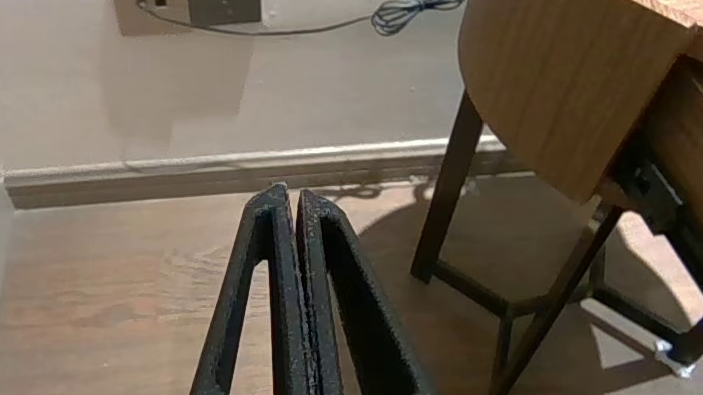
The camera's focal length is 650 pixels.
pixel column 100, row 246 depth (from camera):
913 mm
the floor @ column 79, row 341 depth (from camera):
816 mm
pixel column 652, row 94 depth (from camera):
428 mm
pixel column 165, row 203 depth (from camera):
977 mm
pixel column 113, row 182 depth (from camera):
939 mm
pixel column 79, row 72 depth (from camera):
784 mm
